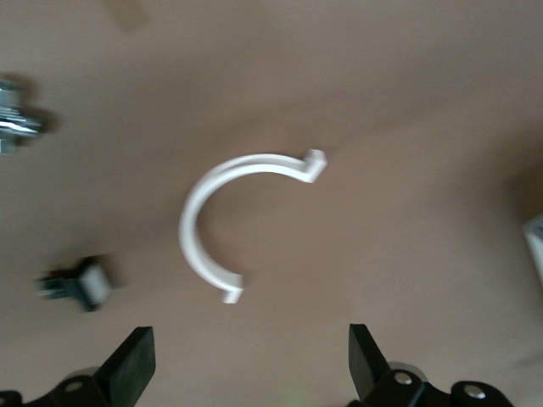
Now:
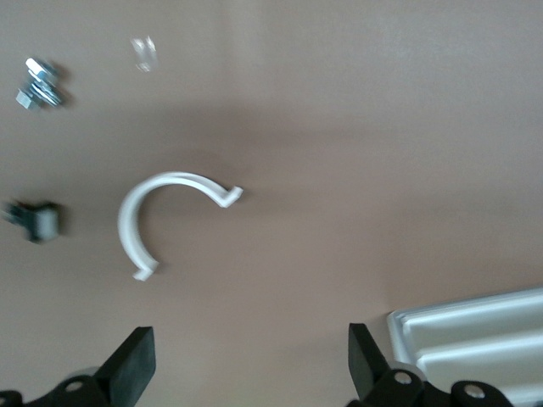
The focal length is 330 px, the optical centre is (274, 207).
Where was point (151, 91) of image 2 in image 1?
[157, 63]
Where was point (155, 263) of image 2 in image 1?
[239, 277]
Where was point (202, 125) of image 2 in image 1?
[243, 83]
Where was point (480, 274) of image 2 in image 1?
out of view
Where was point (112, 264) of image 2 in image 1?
[188, 296]
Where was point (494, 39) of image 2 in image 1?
out of view
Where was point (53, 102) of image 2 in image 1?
[31, 130]
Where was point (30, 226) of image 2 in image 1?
[80, 295]
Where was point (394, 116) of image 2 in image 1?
out of view
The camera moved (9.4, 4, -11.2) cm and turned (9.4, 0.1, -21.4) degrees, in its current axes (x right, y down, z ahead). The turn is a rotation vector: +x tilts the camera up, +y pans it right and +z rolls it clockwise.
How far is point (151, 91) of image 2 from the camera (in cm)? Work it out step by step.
In image 1: (157, 63)
Lens distortion: small
Without the rotation = (157, 63) rotated by (-9.4, -0.1, 21.4) degrees = (211, 92)
Shift in x = 211 − 151 = 60 px
Pixels from centre = 211 − 274 = -63 px
Depth = (focal length × move right − pixels from centre × move ahead) / shift = (330 × 9.4 − (-63) × (-11.2)) / 60 = (3102 − 705.6) / 60 = 2396.4 / 60 = 39.9 cm
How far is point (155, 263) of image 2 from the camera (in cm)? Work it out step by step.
In image 1: (239, 277)
Lens distortion: small
Without the rotation = (239, 277) rotated by (-9.4, -0.1, 21.4) degrees = (202, 316)
Shift in y = 316 − 263 = 53 px
Pixels from centre = 316 − 207 = 109 px
Depth = (focal length × move down − pixels from centre × move ahead) / shift = (330 × 4 − 109 × (-11.2)) / 53 = (1320 − (-1220.8)) / 53 = 2540.8 / 53 = 47.9 cm
